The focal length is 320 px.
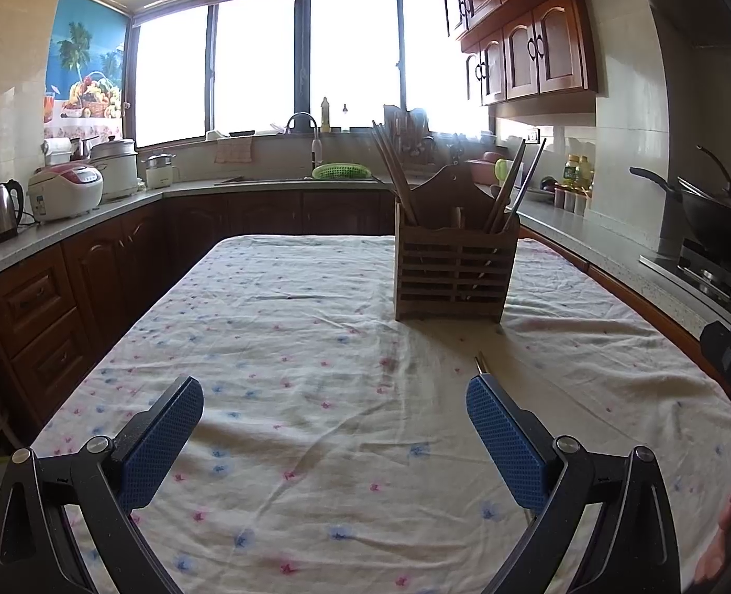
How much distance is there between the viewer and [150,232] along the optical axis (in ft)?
4.016

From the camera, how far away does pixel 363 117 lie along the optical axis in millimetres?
1845

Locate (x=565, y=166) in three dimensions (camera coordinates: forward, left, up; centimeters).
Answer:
(125.3, -98.4, 60.8)

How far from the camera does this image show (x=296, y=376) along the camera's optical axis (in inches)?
11.23

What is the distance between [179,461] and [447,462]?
7.49 inches

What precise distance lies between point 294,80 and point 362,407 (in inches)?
84.27

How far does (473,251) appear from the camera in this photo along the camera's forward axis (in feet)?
1.169

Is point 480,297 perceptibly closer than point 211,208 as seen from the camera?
Yes

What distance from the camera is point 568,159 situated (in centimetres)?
115.3

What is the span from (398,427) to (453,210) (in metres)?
0.259

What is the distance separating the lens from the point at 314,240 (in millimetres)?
679

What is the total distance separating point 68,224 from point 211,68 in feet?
5.218

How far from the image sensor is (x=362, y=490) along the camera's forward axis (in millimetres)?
184

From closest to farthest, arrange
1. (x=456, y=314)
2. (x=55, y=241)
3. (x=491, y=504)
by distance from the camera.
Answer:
1. (x=491, y=504)
2. (x=456, y=314)
3. (x=55, y=241)

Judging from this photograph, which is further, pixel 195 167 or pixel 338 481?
pixel 195 167

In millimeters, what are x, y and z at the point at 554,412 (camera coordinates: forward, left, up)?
(243, -173, -104)

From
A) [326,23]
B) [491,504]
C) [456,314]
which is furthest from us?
[326,23]

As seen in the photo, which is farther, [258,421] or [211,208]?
[211,208]

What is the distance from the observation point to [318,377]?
28.6 cm

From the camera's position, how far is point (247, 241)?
661 mm

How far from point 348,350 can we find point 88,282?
1060 mm

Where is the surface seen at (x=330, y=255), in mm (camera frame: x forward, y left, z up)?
(598, 66, 78)

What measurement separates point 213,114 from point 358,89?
997 mm
